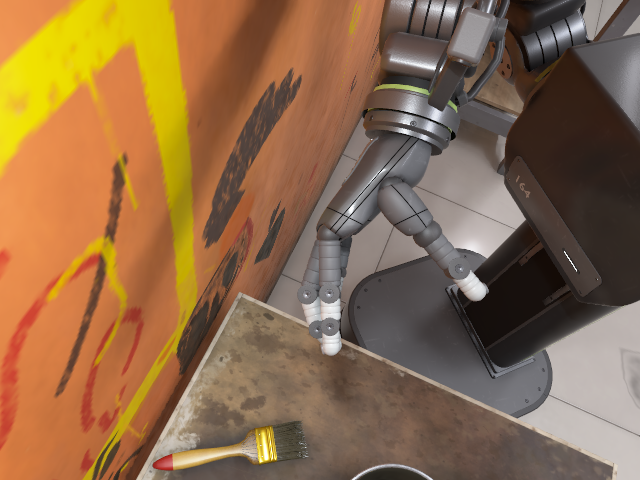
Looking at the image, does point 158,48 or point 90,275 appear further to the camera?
point 90,275

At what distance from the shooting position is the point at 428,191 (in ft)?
5.86

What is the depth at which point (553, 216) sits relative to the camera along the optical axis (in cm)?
66.4

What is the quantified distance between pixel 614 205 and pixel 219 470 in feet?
2.00

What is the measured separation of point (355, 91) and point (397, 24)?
1.09 metres

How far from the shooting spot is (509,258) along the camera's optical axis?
107.3cm

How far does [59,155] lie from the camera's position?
0.28 metres

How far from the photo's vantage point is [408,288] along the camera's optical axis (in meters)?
1.32

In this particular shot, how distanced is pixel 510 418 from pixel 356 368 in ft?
0.84

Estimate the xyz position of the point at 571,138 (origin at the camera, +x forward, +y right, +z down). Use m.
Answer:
(0.604, 0.290, -0.117)

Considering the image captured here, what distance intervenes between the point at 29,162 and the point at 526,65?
23.42 inches

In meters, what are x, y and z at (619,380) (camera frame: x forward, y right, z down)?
(1.561, 0.893, 0.419)

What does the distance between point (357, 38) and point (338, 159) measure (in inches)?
27.63

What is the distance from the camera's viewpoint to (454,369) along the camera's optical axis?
1.24 m

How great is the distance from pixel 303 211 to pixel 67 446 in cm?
100.3

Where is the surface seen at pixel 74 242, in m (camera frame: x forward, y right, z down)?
(0.330, -0.155, 0.002)

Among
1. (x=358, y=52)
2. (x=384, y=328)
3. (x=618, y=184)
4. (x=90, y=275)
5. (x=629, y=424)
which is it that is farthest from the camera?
(x=629, y=424)

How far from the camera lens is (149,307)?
0.53 metres

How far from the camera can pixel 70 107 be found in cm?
26.9

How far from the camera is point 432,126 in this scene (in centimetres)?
33.0

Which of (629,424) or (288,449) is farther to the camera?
(629,424)

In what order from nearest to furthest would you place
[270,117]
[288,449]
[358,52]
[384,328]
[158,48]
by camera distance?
[158,48] → [270,117] → [288,449] → [358,52] → [384,328]

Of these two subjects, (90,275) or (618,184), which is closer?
(90,275)
